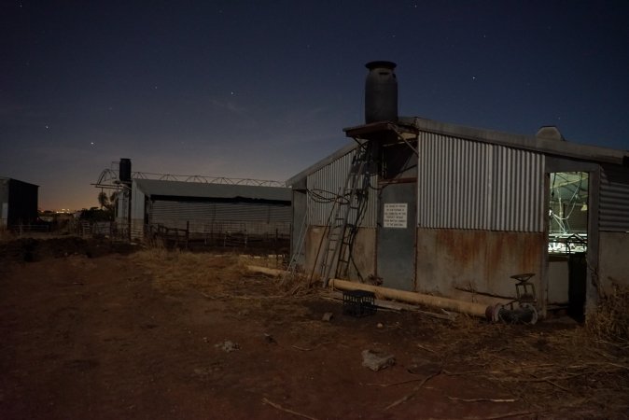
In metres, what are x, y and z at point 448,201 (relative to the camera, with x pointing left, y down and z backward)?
(-3.48, -0.23, -11.71)

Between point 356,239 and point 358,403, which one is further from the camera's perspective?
point 356,239

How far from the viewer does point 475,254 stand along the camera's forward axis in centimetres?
1095

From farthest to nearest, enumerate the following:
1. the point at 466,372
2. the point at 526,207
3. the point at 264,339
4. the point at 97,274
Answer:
1. the point at 97,274
2. the point at 526,207
3. the point at 264,339
4. the point at 466,372

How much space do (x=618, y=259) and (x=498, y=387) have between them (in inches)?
212

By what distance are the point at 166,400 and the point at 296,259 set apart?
35.8ft

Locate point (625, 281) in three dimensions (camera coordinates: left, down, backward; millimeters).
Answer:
(-6543, 1501, -9484)

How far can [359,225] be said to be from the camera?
14.8 m

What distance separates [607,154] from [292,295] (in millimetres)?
8511

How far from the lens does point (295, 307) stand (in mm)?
11531

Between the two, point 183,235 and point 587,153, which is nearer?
point 587,153

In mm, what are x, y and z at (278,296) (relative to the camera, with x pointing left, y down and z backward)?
(1027, 2468, -12898)

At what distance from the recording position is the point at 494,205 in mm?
10633

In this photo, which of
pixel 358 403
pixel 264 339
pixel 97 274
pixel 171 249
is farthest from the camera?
pixel 171 249

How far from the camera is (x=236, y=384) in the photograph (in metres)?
6.10

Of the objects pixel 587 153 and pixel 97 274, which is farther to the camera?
pixel 97 274

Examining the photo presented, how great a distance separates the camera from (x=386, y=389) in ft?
19.5

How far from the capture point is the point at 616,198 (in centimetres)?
938

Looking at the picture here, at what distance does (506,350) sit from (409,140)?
7080 millimetres

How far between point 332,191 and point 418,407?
11241 millimetres

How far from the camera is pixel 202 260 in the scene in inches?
815

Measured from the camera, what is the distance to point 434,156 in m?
12.2

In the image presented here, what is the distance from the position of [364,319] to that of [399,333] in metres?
1.33
